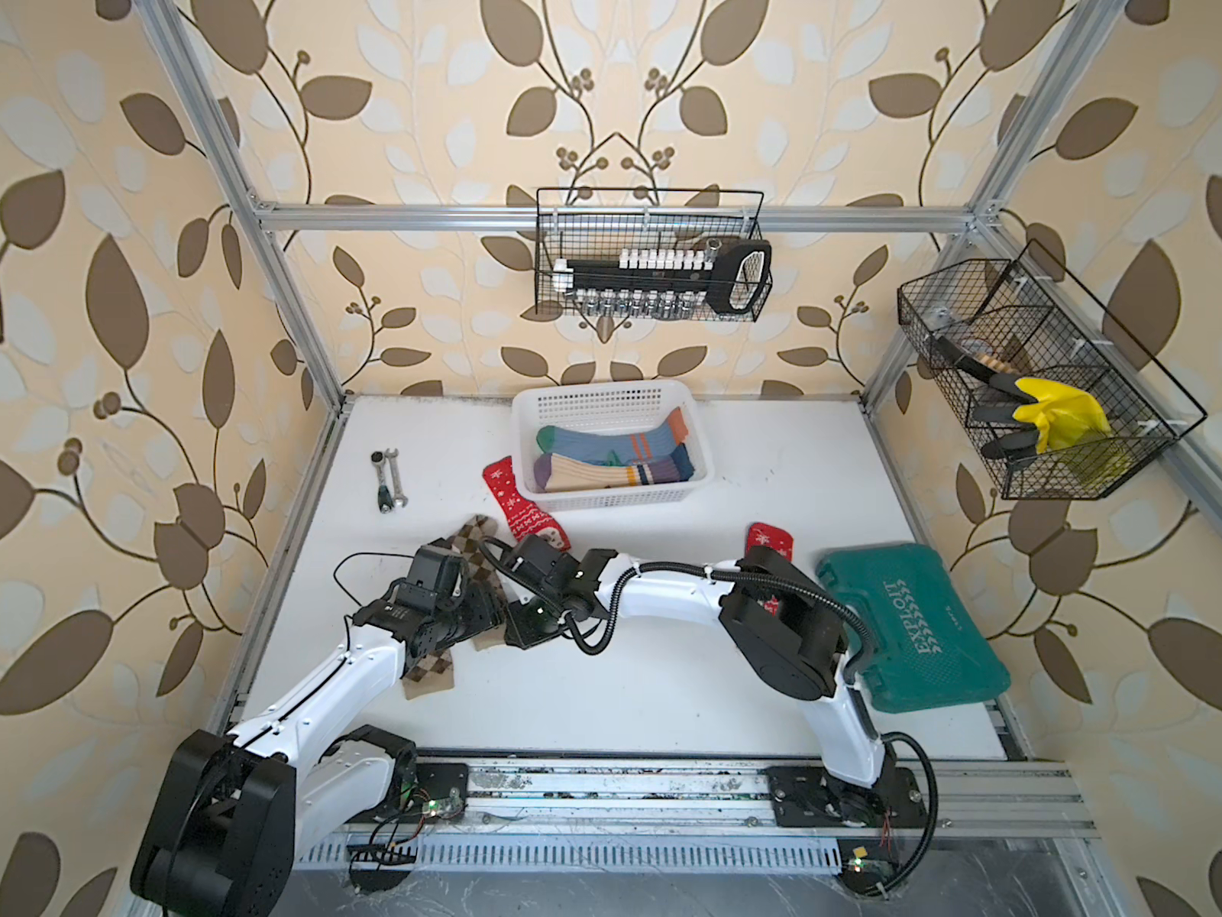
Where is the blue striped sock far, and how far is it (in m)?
(672, 430), 1.095 m
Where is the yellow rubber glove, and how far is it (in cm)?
(1068, 417), 69.8 cm
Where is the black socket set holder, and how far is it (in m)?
(736, 273), 0.851 m
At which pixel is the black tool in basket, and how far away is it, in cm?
(1020, 441), 64.6 cm
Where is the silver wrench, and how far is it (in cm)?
(391, 455), 113.3 cm
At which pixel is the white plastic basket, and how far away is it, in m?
(576, 445), 1.129 m
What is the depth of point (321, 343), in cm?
116.0
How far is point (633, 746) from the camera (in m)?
0.79
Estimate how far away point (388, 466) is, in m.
1.11
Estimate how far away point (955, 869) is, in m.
0.70
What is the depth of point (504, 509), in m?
1.05
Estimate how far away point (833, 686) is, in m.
0.54
